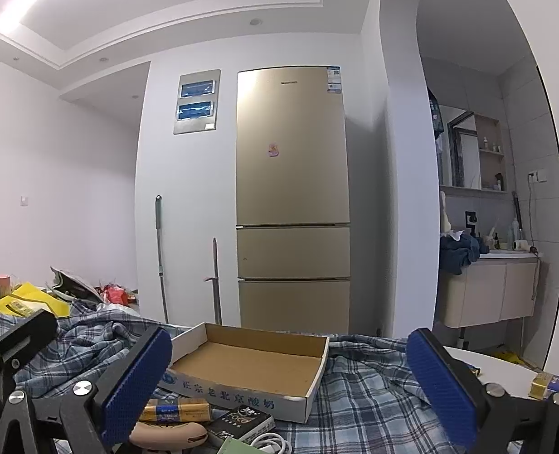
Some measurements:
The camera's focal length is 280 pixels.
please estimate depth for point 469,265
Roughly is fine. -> roughly 120 cm
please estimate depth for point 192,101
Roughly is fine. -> roughly 183 cm
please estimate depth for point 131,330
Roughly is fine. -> roughly 46 cm
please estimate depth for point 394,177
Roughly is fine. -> roughly 132 cm
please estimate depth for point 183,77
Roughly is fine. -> roughly 184 cm
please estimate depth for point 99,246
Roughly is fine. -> roughly 285 cm
